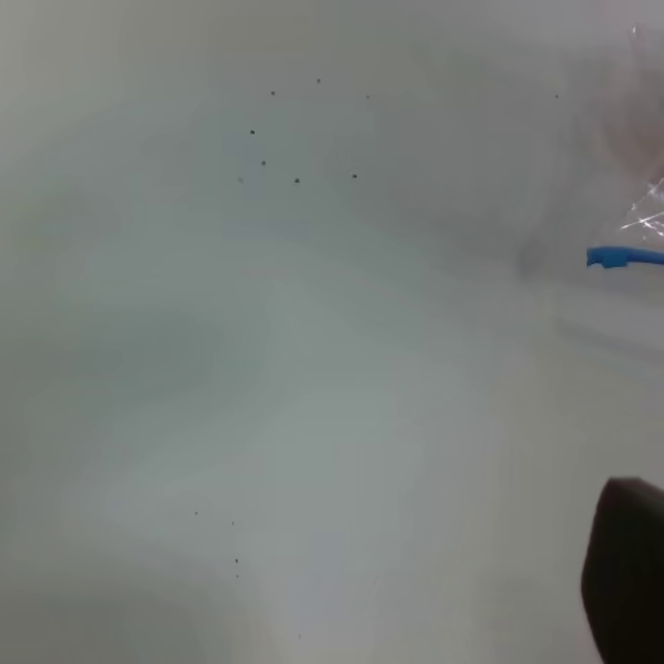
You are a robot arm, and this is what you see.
Operator: My fingers vs the blue strip at 623,255: how far apart, left to right (cm)? Answer in JSON. Positive means right.
Robot: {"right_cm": 21.0}
Operator: How far in the gripper's pointing direction does the blue strip at 623,255 lie beyond the fingertips (cm)? Answer in JSON.
Robot: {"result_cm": 33.1}
